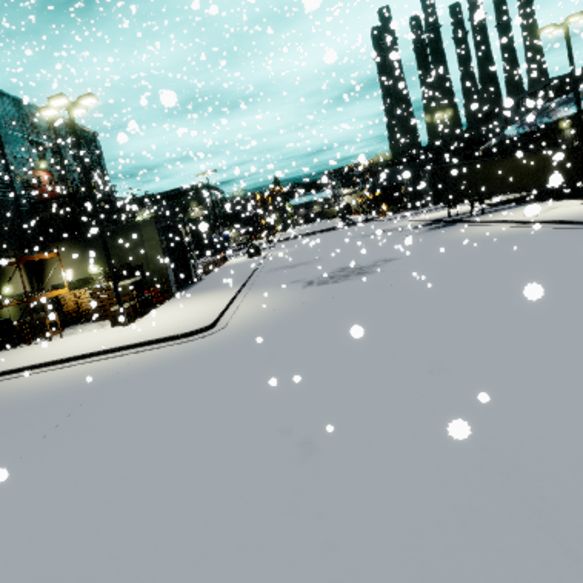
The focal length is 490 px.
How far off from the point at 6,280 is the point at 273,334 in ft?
62.1

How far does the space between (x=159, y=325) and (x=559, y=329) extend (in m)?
13.9

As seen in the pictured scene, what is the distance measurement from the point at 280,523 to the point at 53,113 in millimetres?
20360

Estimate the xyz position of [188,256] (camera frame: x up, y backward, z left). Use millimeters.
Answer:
(2612, -35810, 7816)

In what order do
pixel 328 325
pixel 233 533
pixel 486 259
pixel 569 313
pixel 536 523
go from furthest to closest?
pixel 486 259 > pixel 328 325 > pixel 569 313 > pixel 233 533 > pixel 536 523

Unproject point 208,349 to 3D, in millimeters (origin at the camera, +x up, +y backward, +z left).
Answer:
(-1727, -14332, 2519)

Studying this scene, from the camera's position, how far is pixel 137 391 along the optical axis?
37.7 feet

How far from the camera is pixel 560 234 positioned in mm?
21852

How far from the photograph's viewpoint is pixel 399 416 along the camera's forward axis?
747 cm

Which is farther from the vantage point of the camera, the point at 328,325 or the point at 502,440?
the point at 328,325

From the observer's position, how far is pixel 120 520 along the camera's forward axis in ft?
19.5

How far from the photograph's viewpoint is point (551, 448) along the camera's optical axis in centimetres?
594

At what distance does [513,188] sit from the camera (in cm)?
3748

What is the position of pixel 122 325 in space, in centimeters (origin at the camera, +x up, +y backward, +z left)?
(-155, -2159, 777)

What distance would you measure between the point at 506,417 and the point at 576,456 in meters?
1.16

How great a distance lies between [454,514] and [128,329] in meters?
17.0

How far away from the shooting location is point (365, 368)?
9.91 m

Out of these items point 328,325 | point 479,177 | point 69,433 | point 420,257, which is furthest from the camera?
point 479,177

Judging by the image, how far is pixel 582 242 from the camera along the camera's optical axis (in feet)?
62.0

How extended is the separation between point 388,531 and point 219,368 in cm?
763

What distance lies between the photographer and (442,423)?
7.00m

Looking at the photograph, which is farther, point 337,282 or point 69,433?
point 337,282
